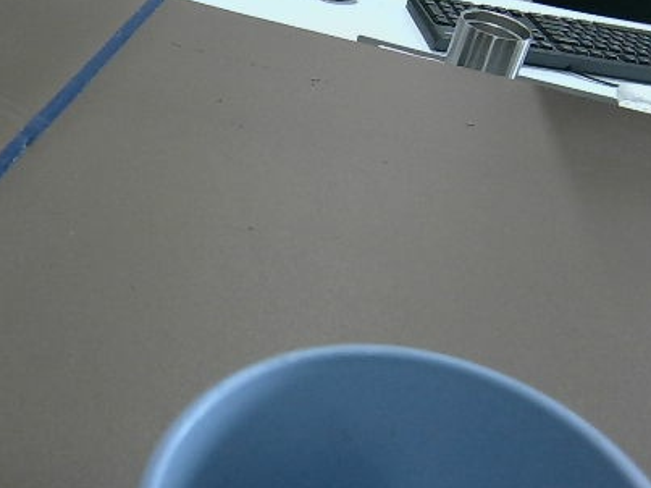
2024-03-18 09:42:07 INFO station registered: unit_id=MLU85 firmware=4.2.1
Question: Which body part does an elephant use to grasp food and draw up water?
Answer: An elephant uses its trunk to grasp food and draw up water.

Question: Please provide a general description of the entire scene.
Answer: The photo shows a flat, brownish-grey surface with a few small dark specks and a blue strip at the upper left. The rounded rim of a blue object fills the bottom of the view. At the top right, a shiny, transparent or metallic cylindrical object stands in front of a black keyboard on a white surface.

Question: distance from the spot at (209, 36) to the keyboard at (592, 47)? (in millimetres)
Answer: 569

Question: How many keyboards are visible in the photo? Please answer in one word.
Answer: One

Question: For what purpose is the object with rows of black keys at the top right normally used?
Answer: It is normally used for typing text and commands into a computer.

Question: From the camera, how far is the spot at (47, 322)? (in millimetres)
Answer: 264

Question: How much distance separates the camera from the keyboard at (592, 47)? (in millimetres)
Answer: 888

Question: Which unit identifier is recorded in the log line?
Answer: The recorded unit identifier is MLU85.

